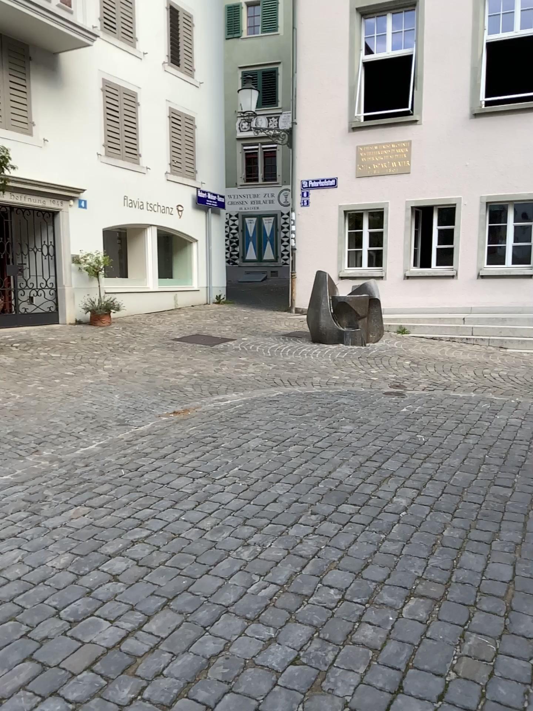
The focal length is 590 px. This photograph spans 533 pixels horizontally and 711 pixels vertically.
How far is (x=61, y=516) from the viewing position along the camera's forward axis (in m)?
3.29

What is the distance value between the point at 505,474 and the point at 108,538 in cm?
257

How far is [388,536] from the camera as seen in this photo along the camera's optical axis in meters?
3.05

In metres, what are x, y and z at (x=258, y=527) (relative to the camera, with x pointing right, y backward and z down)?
(-0.05, -3.15, 0.93)

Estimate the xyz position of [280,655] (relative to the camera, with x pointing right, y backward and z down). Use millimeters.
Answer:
(46, -2121, 1085)

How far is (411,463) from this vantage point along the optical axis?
4.17 meters

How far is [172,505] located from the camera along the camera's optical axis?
344cm

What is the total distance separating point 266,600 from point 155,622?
462 mm

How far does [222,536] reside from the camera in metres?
3.06

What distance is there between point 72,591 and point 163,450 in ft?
6.39

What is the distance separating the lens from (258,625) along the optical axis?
2.30 meters

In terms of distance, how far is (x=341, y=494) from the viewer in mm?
3609

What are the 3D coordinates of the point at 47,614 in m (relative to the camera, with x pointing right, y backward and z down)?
(-0.89, -2.38, 1.05)

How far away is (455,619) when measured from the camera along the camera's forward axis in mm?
2354

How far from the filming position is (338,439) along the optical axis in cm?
476

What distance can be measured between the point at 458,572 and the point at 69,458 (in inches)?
110
